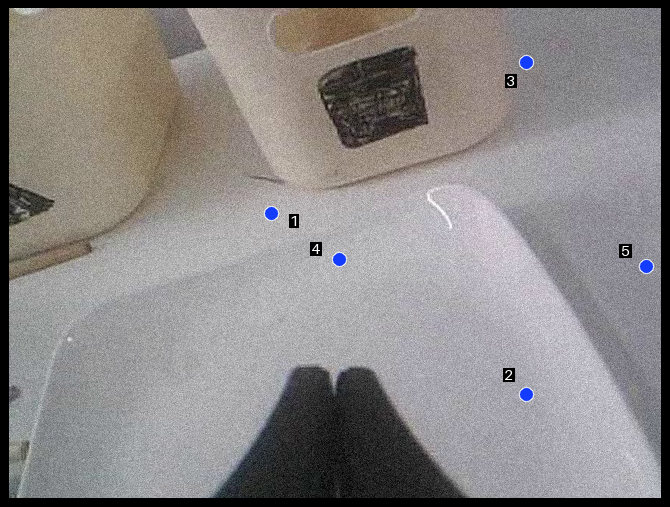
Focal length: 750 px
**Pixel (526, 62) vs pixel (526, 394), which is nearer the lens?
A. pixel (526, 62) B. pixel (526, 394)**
B. pixel (526, 394)

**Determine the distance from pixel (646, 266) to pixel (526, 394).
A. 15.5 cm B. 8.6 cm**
B. 8.6 cm

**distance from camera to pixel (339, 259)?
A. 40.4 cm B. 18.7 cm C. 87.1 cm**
A. 40.4 cm

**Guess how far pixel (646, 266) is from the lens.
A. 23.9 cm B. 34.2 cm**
B. 34.2 cm

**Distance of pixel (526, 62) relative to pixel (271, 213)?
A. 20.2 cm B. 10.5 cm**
A. 20.2 cm

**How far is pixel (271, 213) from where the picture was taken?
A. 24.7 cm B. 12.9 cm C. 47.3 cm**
C. 47.3 cm

